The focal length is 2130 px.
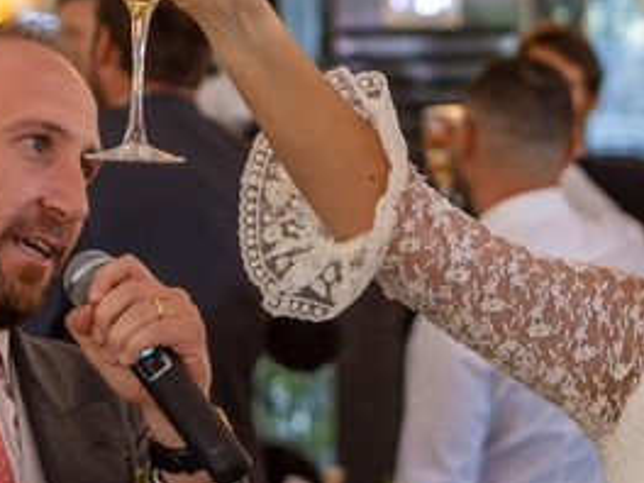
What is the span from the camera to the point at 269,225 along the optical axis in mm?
1961

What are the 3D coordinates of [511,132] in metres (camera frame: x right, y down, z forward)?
(0.35, -0.20, 3.90)

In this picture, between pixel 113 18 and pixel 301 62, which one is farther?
pixel 113 18

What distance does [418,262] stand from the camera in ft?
6.32

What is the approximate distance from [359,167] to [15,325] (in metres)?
0.43

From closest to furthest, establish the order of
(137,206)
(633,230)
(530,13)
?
(137,206) < (633,230) < (530,13)

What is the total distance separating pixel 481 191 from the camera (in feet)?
13.0

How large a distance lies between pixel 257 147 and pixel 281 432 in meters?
6.23

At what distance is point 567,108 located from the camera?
12.9 ft

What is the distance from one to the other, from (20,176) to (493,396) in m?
1.79

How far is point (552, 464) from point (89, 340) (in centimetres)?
195

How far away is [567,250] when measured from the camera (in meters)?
3.87

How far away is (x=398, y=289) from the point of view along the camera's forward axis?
195 cm

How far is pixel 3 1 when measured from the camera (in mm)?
8637

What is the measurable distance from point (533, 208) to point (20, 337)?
5.73 feet

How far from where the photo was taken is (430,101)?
7490 mm

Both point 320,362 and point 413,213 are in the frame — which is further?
point 320,362

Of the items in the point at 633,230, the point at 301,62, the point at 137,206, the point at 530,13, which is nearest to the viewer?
the point at 301,62

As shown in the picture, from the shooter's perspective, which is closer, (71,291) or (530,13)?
(71,291)

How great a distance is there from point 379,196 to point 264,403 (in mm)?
6264

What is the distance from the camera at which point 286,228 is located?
76.9 inches

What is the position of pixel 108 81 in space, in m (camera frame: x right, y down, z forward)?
(-0.36, -0.27, 3.60)

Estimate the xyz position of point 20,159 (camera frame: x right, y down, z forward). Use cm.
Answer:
(-30, -8, 213)
